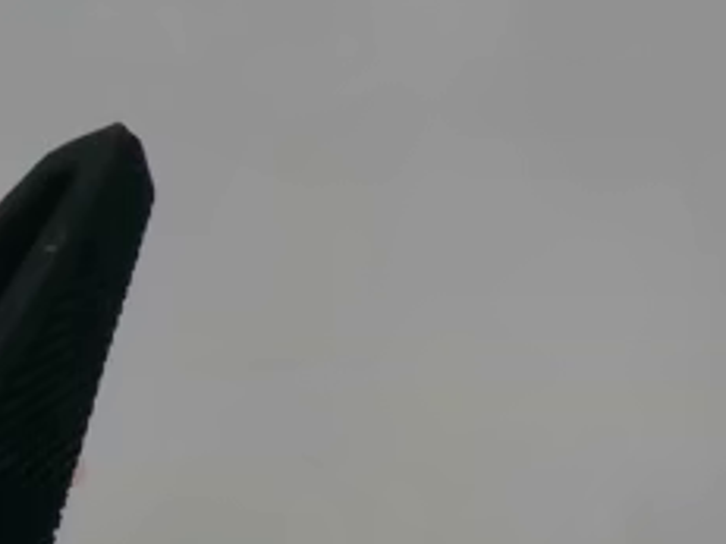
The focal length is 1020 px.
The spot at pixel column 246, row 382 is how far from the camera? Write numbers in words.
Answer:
Twenty-seven centimetres
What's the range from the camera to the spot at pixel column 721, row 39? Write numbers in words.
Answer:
Thirty-eight centimetres
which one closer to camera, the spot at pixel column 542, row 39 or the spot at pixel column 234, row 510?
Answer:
The spot at pixel column 234, row 510
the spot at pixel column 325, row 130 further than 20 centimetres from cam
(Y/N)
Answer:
Y
